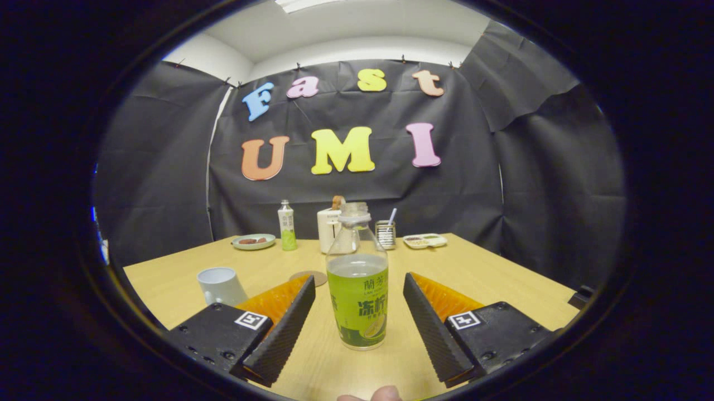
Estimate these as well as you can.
**Depth to the point at [389, 199], please. Tell me briefly.**
Depth: 0.840 m.

**Which is farther out, the point at [492, 157] or the point at [278, 143]? Tell me briefly.**
That would be the point at [278, 143].

**Report the point-to-point distance between the point at [337, 210] and the point at [418, 317]. Tell me briefly.**
Close to 0.505 m.

**What depth does the camera see the point at [418, 317] at? Tell me briefly.**
0.097 m, roughly.

**Say how far the point at [458, 108] is from the point at [492, 157]. Tell me briefly.**
0.373 m

**Estimate the distance between the camera and the point at [458, 108]. Tell me briefly.**
Close to 0.761 m.

**need distance the point at [389, 199] to the point at [278, 143]
Tell me briefly.**
They're about 0.709 m apart.

**Looking at this photo, what's the depth of the point at [274, 280]? Tell me briefly.**
0.368 m from the camera.

